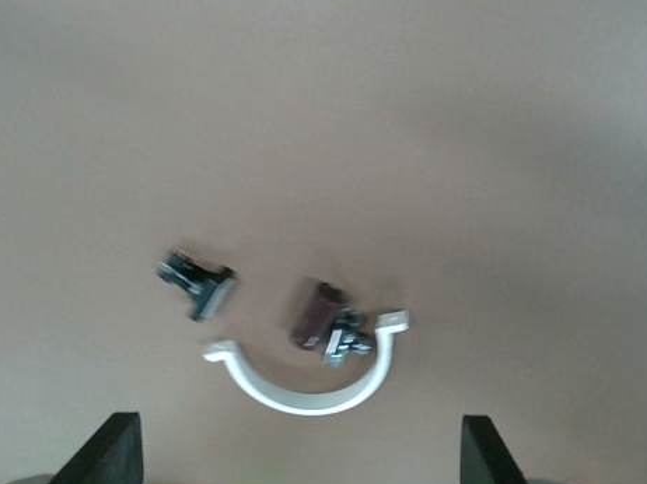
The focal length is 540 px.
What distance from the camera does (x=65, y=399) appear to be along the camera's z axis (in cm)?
61.5

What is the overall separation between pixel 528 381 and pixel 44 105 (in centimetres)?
52.1

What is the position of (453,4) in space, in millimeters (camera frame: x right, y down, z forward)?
(98, -180, 407)

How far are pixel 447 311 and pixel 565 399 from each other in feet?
0.512

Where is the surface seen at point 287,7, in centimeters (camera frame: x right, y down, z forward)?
(-2.8, -18.3, 42.2)

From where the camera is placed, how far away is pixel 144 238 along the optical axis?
52.1cm

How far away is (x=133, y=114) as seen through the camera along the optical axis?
0.473 m

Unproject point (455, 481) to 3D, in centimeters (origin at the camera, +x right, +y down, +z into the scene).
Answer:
(14.6, 26.5, 59.5)

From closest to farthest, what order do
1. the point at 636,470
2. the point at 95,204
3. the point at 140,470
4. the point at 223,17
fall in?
the point at 140,470 → the point at 223,17 → the point at 95,204 → the point at 636,470

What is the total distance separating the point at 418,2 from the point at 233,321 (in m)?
0.337

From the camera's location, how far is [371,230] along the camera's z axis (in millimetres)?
489

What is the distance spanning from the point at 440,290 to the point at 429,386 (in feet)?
0.365

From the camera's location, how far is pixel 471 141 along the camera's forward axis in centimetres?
44.6

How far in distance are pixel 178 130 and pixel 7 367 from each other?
353 mm

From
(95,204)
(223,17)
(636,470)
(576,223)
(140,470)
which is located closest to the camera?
(140,470)

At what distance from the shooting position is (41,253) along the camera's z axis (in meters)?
0.542

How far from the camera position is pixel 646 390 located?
52.0cm

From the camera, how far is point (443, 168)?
0.458 meters

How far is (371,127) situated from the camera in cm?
45.2

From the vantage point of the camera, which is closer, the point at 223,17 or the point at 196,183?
the point at 223,17

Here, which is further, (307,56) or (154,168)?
(154,168)

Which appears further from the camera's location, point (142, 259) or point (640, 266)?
point (142, 259)

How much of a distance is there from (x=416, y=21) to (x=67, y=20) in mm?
284
